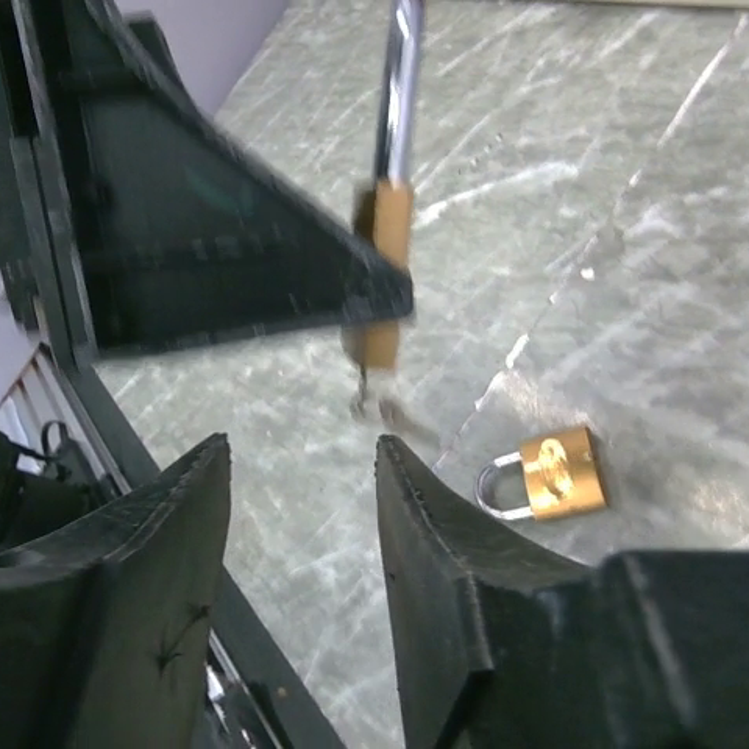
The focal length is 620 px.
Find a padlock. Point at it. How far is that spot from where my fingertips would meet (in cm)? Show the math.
Where the fingertips would meet: at (303, 447), depth ≈ 14.9 cm
Padlock: at (557, 461), depth ≈ 26.6 cm
Forward = object depth - fingertip depth = 26.6 - 14.9 = 11.7 cm
Right of the fingertips ≈ 10.6 cm
Down from the fingertips ≈ 2.1 cm
Total distance = sqrt(forward^2 + right^2 + down^2) = sqrt(11.7^2 + 10.6^2 + 2.1^2) = 15.9 cm
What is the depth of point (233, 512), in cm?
40.2
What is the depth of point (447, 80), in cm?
44.4
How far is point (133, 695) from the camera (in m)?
0.080
